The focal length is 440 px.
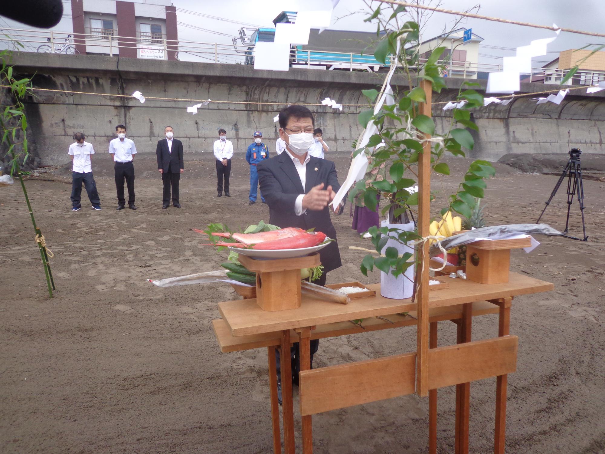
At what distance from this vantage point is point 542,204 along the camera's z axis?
10938 mm

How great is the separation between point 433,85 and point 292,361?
2049 millimetres

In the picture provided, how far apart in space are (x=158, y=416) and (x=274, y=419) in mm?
898

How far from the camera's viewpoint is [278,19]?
17875 millimetres

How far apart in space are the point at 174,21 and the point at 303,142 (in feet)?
78.2

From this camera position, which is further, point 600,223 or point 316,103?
point 316,103

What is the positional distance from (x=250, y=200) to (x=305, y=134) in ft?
25.8

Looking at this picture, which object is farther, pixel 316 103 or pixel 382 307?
pixel 316 103

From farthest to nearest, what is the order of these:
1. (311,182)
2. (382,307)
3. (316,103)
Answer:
(316,103) > (311,182) > (382,307)

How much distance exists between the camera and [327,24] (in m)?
1.93

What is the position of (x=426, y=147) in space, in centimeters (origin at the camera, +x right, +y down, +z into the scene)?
(44, -28, 155)

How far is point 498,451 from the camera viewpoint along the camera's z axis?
2.10 meters

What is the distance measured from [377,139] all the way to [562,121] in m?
22.9

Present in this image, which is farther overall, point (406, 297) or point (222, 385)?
point (222, 385)

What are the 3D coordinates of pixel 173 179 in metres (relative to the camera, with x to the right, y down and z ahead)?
(-2.91, -1.08, 9.90)

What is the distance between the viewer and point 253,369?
3.27 m

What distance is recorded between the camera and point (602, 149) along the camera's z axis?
68.5 ft

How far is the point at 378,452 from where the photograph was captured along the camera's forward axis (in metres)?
2.39

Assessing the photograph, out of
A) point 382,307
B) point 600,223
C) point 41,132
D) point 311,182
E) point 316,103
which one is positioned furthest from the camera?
point 316,103

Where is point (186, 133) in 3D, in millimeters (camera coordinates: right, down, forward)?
(-4210, -3367, 15906)

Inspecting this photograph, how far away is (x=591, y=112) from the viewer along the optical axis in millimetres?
20750

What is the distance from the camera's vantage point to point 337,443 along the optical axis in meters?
2.46

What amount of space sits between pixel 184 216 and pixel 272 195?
22.1 ft
